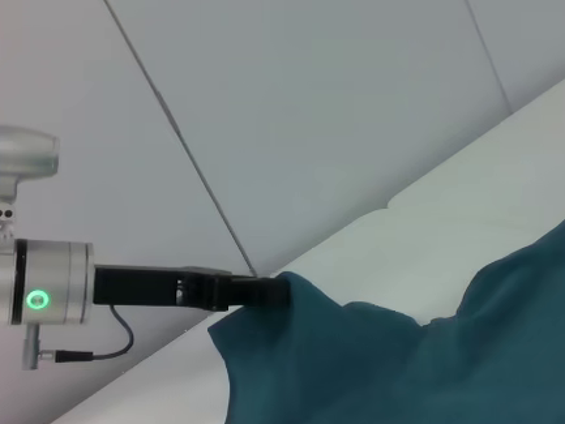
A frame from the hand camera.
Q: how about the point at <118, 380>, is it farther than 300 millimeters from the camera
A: yes
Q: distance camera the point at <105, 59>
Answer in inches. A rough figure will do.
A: Looks like 30 inches.
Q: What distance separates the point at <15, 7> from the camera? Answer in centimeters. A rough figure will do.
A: Around 73 centimeters.
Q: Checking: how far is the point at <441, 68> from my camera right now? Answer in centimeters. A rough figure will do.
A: I'd say 92 centimeters.
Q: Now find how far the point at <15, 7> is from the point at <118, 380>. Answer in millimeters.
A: Close to 364 millimeters.
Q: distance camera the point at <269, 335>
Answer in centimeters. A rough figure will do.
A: Around 60 centimeters.
